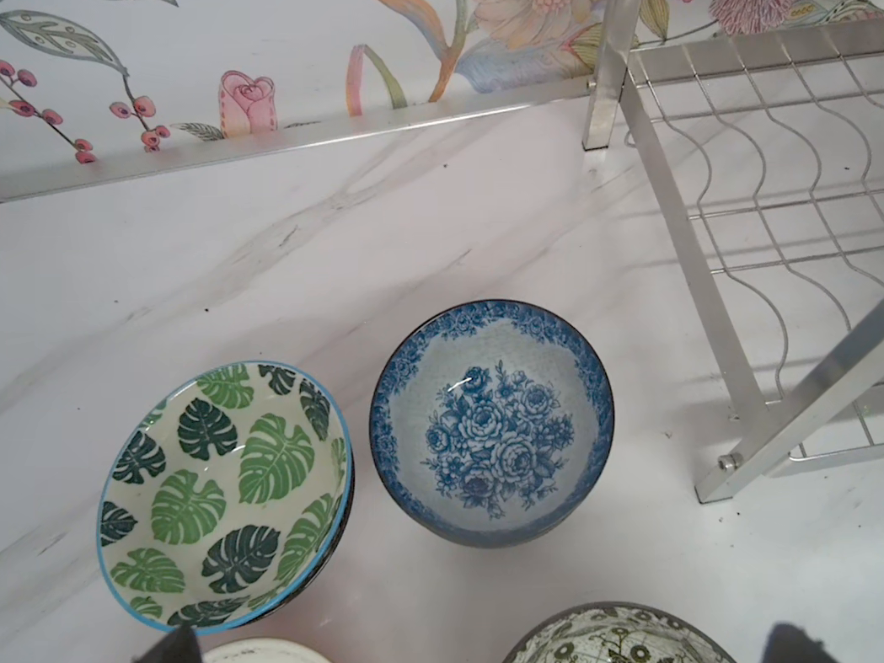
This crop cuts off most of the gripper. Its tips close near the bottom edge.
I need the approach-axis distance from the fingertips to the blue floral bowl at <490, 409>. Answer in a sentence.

The along-axis distance from the fingertips to the blue floral bowl at <490, 409> works out to 8.1 in.

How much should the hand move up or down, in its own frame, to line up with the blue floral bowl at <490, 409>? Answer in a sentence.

The up/down offset of the blue floral bowl at <490, 409> from the tool axis, in the tool frame, is 3.5 in down.

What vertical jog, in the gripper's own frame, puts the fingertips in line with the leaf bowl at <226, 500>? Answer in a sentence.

The gripper's vertical error to the leaf bowl at <226, 500>, expressed in its own frame, is 4.8 in down.

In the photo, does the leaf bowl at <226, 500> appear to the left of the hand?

yes

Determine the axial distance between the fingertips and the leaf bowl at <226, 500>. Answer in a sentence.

Measured along the approach axis, the fingertips are short of the leaf bowl at <226, 500> by 6.8 in.

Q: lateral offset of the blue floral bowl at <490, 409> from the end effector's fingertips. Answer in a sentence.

Measured left/right from the fingertips, the blue floral bowl at <490, 409> sits 0.1 in to the right.

